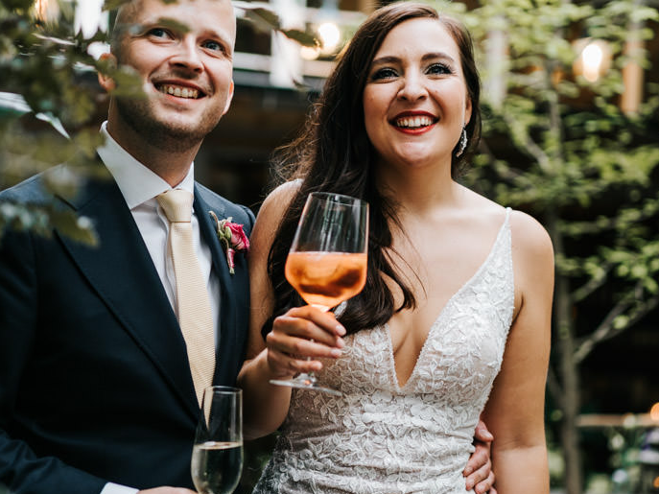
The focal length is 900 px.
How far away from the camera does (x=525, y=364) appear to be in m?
2.25

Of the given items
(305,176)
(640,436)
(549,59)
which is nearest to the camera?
(305,176)

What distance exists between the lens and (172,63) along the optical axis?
1.89 metres

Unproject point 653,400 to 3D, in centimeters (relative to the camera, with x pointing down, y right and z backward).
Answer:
(178, 376, -1048)

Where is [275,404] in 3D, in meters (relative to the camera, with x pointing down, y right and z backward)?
(0.34, -0.12, -1.96)

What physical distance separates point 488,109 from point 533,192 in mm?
576

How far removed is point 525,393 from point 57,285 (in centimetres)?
117

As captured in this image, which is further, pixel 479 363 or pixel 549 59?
pixel 549 59

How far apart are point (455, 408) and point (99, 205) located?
0.95 m

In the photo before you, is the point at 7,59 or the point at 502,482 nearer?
the point at 7,59

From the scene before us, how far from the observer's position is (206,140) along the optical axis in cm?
865

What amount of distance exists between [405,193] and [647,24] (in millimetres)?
8385

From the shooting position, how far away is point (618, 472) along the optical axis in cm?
702

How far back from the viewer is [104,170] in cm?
77

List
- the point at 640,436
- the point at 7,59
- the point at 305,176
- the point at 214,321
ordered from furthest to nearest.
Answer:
the point at 640,436 > the point at 305,176 > the point at 214,321 > the point at 7,59

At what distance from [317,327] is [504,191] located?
399 cm

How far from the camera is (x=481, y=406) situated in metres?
2.20

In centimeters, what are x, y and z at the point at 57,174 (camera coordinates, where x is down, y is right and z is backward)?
(-6, -23, -75)

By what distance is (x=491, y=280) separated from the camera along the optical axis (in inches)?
87.7

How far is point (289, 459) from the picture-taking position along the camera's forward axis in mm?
2122

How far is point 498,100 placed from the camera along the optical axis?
6011mm

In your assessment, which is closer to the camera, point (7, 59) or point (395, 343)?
point (7, 59)

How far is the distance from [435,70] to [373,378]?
752 mm
